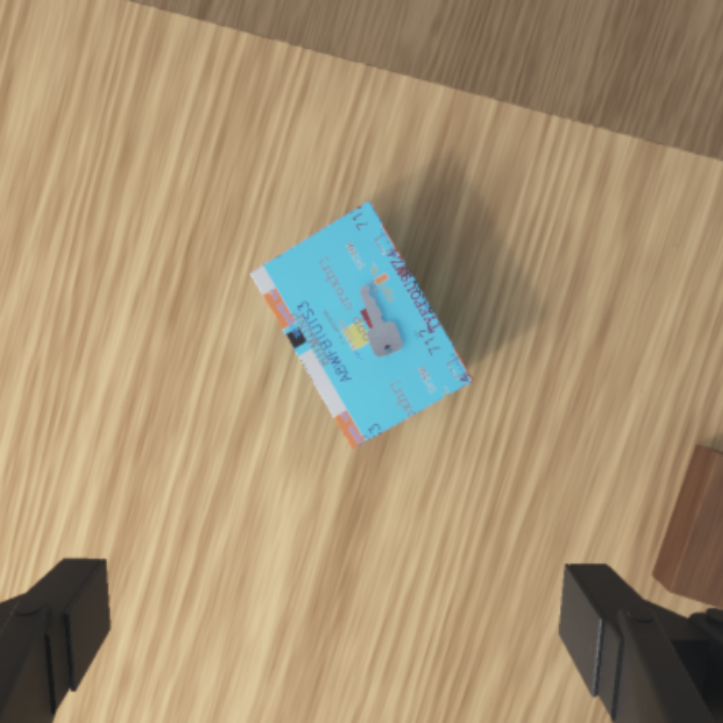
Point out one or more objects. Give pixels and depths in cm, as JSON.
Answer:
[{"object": "key", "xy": [380, 329], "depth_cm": 41.6}, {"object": "box", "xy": [342, 324], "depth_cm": 42.1}, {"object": "block", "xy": [717, 528], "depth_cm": 45.8}]

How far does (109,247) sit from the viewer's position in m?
0.51

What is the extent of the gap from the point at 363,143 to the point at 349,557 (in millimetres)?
316

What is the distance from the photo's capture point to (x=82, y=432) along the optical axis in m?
0.52

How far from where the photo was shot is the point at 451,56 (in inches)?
46.78

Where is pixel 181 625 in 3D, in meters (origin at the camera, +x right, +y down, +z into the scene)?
(-0.144, 0.210, 0.520)

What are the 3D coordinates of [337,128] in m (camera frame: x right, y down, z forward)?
(-0.018, -0.174, 0.493)

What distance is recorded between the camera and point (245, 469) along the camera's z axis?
51.0 cm

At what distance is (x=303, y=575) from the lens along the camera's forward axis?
512 mm

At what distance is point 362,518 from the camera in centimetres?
50.7

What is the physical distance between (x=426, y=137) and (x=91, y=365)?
0.31 metres

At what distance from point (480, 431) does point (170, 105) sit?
34.3 centimetres

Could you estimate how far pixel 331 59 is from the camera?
1.609ft

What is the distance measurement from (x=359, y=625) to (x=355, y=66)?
0.42 m

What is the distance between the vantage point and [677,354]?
48.7 cm
